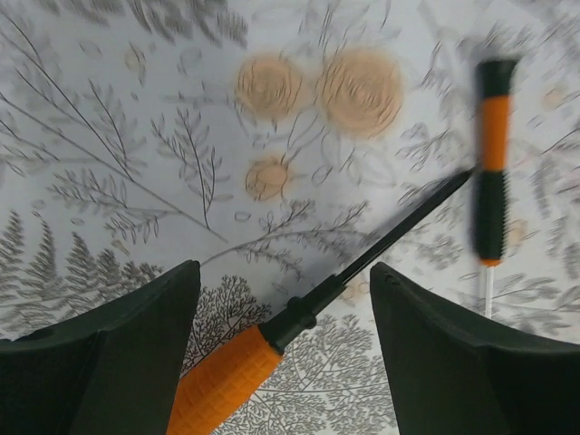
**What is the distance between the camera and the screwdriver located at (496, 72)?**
15.1 centimeters

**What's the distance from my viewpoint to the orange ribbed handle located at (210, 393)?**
14.6 centimeters

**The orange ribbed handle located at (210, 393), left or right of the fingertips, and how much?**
Left: 3.0 centimeters

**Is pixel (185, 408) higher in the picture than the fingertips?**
No

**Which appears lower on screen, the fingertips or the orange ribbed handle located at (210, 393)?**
The orange ribbed handle located at (210, 393)

